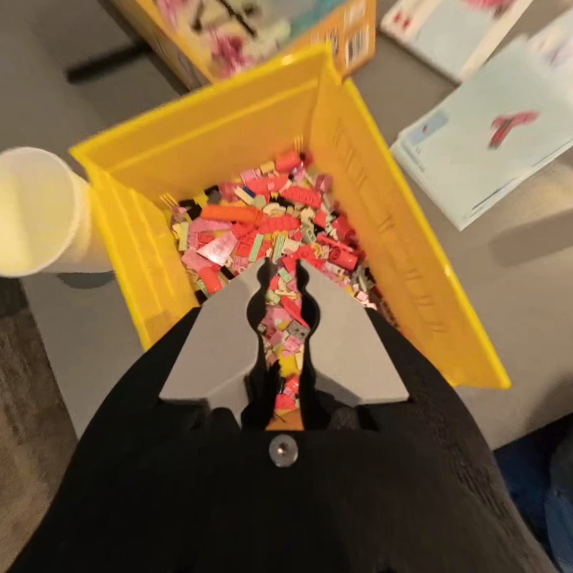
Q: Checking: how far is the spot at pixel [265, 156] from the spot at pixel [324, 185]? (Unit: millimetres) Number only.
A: 72
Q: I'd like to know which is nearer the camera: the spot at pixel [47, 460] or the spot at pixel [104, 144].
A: spot at pixel [104, 144]
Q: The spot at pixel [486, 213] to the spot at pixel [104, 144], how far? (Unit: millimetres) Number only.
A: 373
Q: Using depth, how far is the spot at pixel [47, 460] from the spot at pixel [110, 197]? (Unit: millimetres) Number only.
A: 1278
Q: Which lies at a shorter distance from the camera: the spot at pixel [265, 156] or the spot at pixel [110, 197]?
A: spot at pixel [110, 197]
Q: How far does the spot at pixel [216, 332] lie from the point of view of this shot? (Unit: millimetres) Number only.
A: 84
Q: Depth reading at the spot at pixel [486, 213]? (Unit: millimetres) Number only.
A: 271
